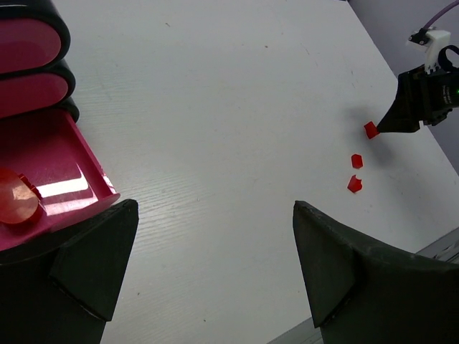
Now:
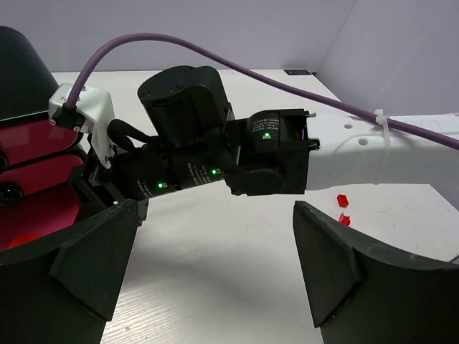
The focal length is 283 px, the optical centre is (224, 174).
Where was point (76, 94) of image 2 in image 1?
moved
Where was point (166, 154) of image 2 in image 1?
moved
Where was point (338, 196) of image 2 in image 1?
[353, 156]
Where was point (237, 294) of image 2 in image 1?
[238, 253]
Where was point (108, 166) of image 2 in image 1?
moved
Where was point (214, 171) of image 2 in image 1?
moved
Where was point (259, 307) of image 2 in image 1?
[259, 268]
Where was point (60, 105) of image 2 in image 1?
moved
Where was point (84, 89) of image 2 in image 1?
moved
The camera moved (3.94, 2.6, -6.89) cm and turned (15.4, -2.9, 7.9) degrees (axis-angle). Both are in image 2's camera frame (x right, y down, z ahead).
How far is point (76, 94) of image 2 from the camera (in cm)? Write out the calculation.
In image 1: it moved, so can't triangulate
Depth by eye ~ 23.9 cm
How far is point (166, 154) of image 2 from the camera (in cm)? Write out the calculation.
In image 1: it moved, so can't triangulate
Depth by eye ~ 27.0 cm
